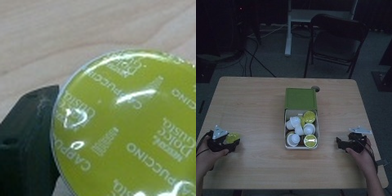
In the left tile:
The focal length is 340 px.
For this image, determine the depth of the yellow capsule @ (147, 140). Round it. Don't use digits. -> Three inches
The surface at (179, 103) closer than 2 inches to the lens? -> No
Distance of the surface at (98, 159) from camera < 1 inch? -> No
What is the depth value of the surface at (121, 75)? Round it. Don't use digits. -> Three inches
